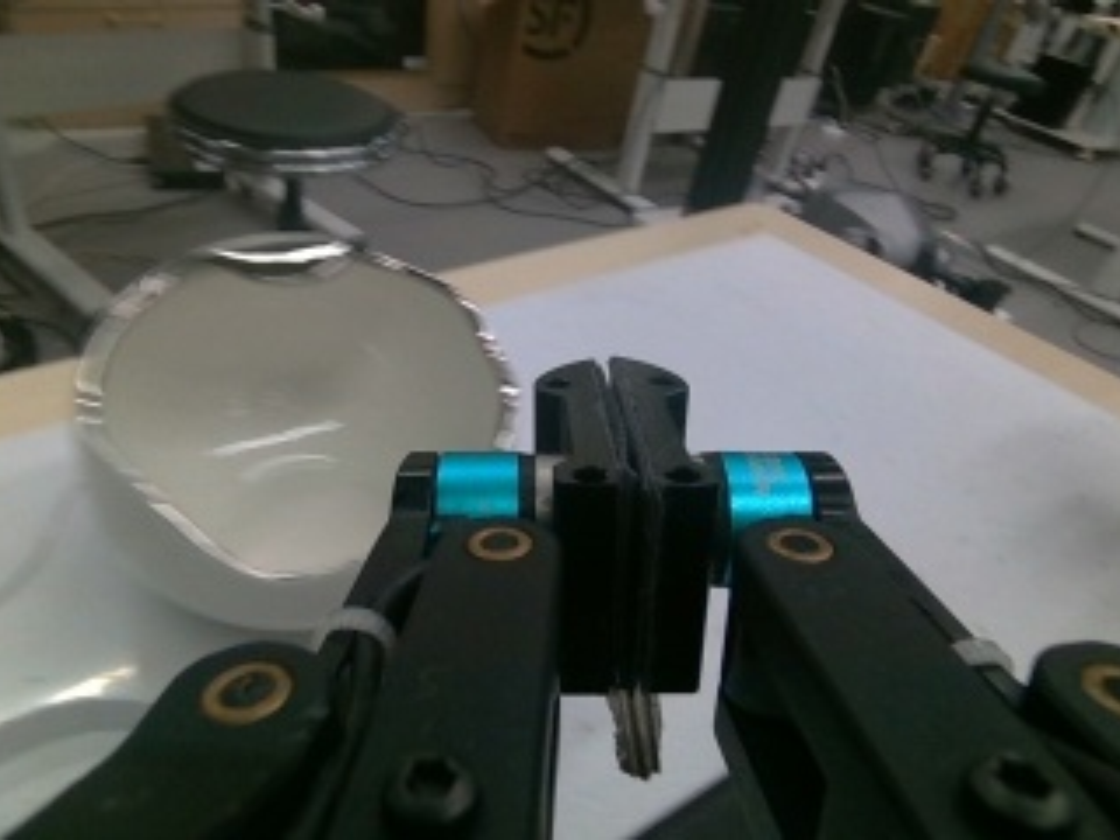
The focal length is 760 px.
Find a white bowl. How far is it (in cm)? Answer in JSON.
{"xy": [292, 362], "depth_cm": 28.4}
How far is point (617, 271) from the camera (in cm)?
54.2
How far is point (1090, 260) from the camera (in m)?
2.70
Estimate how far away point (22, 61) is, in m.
1.42
